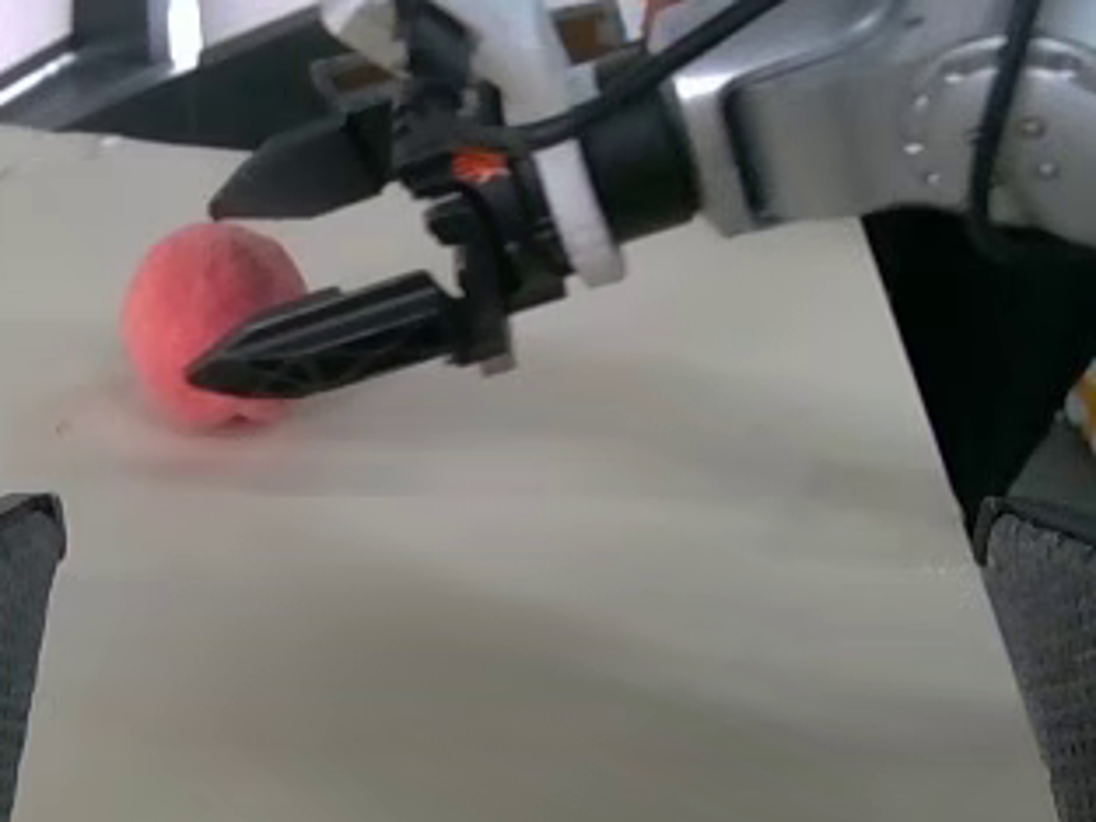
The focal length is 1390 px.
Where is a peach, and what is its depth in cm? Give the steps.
Position in the image: (190, 320)
Edges: (189, 427), (229, 225)
Size in the image = sqrt((229 - 189)^2 + (427 - 225)^2) = 206 px
Actual size ≈ 6.2 cm
Distance from the camera = focal length * actual size / size in the image = 1390 * 6.2 / 206 = 41.8 cm
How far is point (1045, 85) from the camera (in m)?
0.28
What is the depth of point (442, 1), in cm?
33.9
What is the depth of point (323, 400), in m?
0.44
